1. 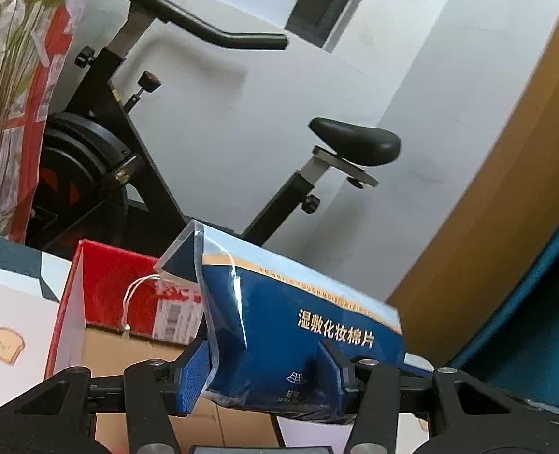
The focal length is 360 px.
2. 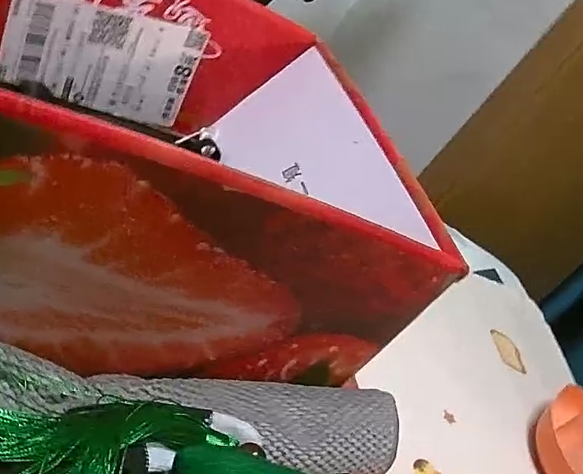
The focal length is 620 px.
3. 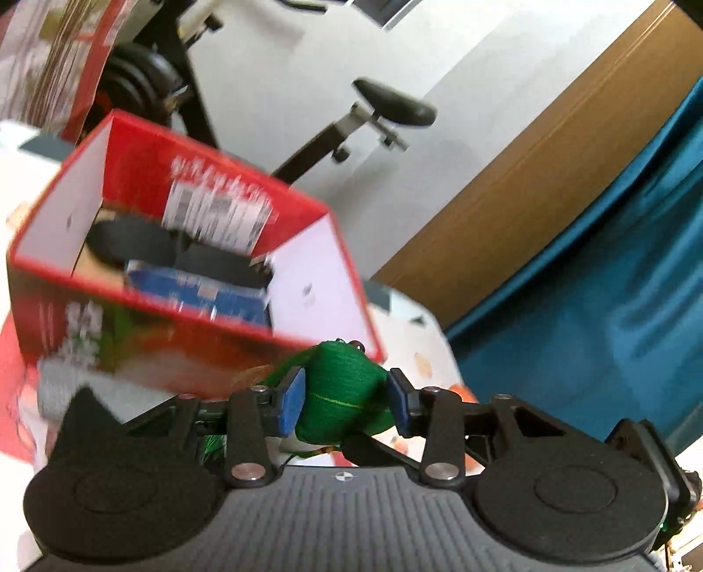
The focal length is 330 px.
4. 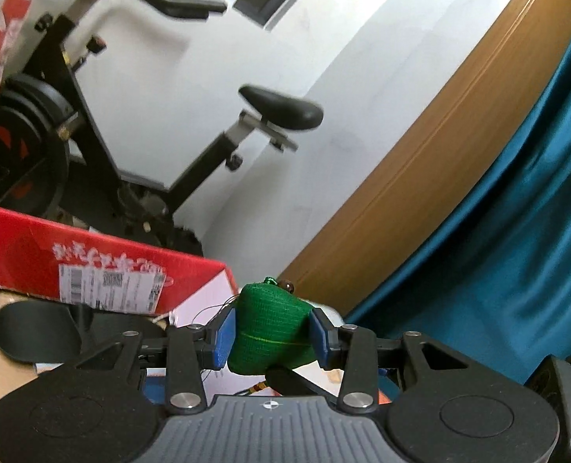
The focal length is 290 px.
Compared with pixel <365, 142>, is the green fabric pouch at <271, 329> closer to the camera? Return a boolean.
true

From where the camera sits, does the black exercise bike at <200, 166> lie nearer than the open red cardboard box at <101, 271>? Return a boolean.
false

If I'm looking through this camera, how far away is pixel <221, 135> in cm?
It's 75.9 centimetres away.

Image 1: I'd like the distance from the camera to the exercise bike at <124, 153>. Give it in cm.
80.1 centimetres.

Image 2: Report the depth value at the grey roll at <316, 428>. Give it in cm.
Approximately 26.7 centimetres.

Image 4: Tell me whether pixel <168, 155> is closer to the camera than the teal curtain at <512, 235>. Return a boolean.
false

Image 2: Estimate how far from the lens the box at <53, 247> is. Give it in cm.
The depth is 19.1 centimetres.

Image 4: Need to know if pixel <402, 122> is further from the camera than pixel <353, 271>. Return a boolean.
false

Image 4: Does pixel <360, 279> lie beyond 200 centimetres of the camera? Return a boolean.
false

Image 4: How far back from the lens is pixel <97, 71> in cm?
It's 69.9 centimetres away.

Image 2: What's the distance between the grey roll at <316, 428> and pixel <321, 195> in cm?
Estimated: 12.8 centimetres.

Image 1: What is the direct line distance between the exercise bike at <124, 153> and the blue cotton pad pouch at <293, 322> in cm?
I get 78.4 centimetres.

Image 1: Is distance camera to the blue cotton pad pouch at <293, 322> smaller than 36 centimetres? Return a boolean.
true

